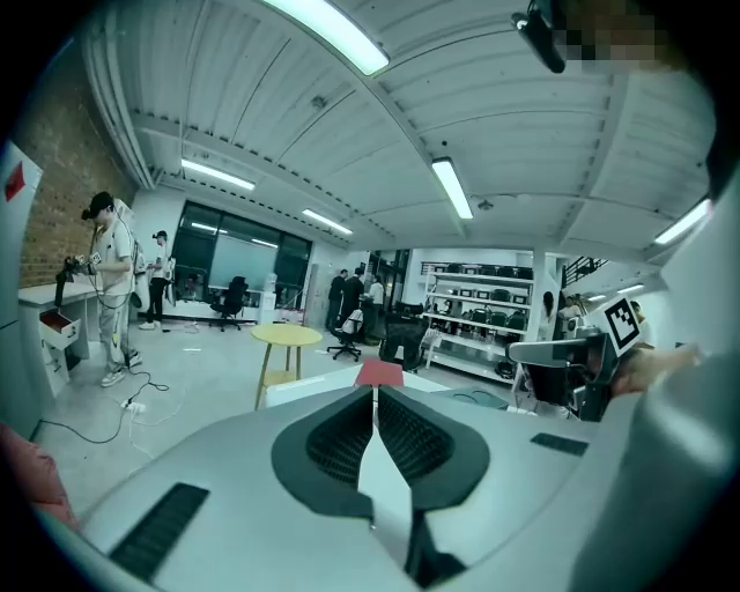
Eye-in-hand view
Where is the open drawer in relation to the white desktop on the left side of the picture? Under the desktop
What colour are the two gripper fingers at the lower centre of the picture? The two gripper fingers are black.
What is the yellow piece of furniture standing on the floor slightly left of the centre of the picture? It is a round table with wooden legs.
Find the distance between the point at (379, 372) and the yellow round table at (286, 335). about 0.98 meters
